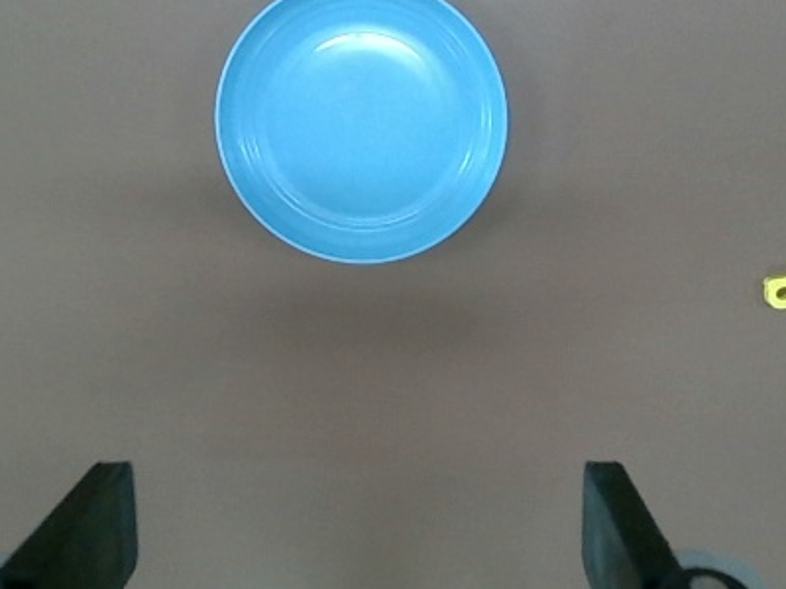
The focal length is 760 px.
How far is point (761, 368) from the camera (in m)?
0.586
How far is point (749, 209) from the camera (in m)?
0.559
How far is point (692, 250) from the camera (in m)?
0.565
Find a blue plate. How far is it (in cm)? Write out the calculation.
Location: (360, 105)
Endpoints: (217, 118), (505, 118)
Apparent size = 505 − 217 = 288 px
Physical size ≈ 19.5 cm
Depth = focal length × physical size / apparent size = 760 × 19.5 / 288 = 51.5 cm
